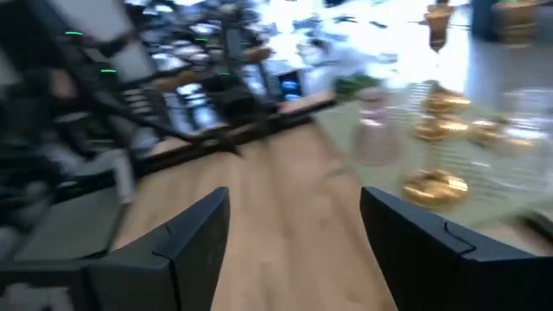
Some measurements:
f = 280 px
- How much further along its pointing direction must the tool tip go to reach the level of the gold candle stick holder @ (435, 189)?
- 17.3 centimetres.
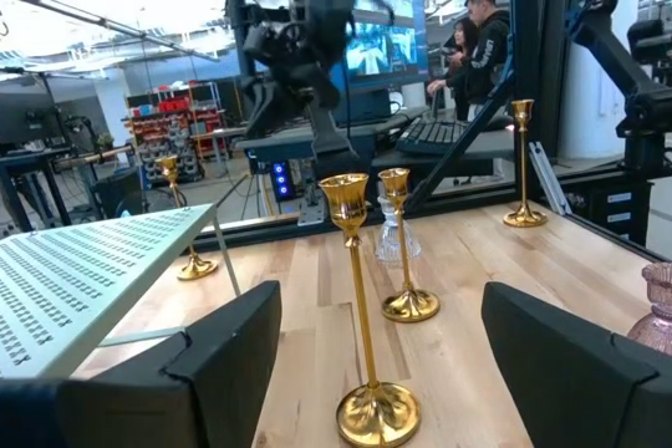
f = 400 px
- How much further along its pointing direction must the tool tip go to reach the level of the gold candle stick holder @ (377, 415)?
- 12.5 centimetres.
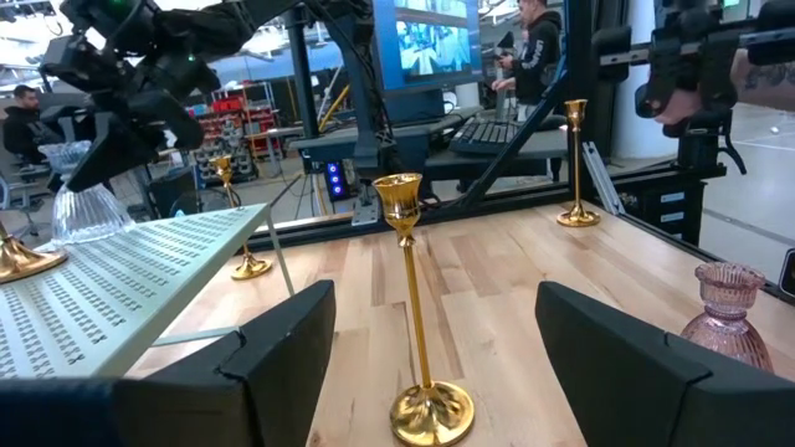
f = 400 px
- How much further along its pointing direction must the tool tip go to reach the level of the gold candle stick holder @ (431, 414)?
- 12.5 centimetres.
